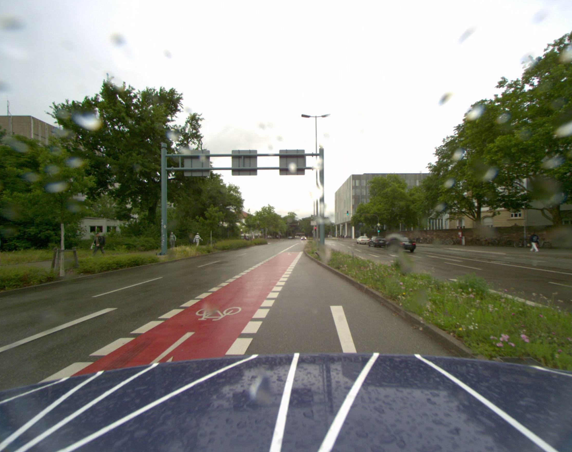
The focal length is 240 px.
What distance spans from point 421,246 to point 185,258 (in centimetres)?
2981

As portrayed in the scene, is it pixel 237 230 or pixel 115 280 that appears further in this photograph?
pixel 237 230

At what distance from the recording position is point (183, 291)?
296 inches

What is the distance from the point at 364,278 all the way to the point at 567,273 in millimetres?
11198

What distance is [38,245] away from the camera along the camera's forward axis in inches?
685

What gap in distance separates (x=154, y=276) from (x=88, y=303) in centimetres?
430

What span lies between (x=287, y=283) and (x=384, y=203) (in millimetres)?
47082

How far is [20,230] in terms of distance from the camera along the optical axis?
53.7 feet

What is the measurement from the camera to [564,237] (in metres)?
19.7

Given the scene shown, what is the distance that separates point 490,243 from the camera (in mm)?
26220

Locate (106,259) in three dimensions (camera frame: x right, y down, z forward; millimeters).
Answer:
(-8648, 1670, 11742)

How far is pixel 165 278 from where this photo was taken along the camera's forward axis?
10.1 m

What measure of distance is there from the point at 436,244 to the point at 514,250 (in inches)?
510

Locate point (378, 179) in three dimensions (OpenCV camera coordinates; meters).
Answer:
(22.12, -10.89, 55.13)

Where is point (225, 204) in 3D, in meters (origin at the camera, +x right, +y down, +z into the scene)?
(-10.76, -3.75, 43.31)

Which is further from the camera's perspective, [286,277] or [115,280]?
[115,280]

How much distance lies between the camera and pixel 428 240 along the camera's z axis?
36.2 meters

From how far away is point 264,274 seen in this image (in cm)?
1017

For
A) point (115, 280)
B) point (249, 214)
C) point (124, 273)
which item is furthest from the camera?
point (249, 214)

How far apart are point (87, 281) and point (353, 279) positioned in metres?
10.4

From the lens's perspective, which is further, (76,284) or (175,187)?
(175,187)

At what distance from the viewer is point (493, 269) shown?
1081 centimetres

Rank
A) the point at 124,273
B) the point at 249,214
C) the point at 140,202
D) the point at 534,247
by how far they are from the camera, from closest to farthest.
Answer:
the point at 124,273 → the point at 534,247 → the point at 140,202 → the point at 249,214
